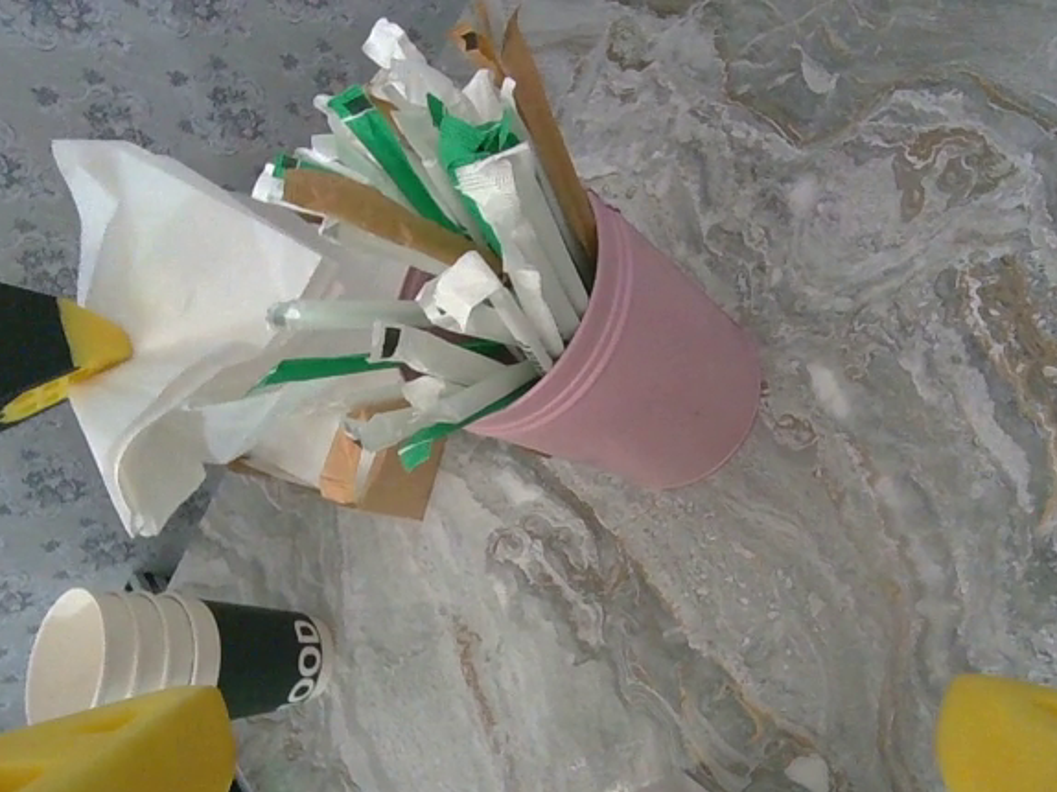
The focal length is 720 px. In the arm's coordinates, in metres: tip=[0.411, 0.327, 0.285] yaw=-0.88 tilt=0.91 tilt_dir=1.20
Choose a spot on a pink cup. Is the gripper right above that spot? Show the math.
Pink cup: at (650, 396)
Going straight down, the gripper lands at: (919, 683)
Offset right in the picture ≈ -0.069 m
Offset up in the picture ≈ 0.114 m
Picture right, in the arm's axes = (cos(yaw), sin(yaw)) = (cos(-0.88), sin(-0.88)) = (0.637, -0.771)
Picture up, in the arm's axes = (-sin(yaw), cos(yaw)) = (0.771, 0.637)
Move = offset right × picture right + offset up × picture up = -0.069 × (0.637, -0.771) + 0.114 × (0.771, 0.637) = (0.044, 0.126) m
Target = tip + move = (0.411, 0.327) + (0.044, 0.126) = (0.455, 0.453) m
Length of the move = √(0.044² + 0.126²) = 0.133 m
Lined up (within 0.02 m)? 0.133 ≥ 0.02, so no
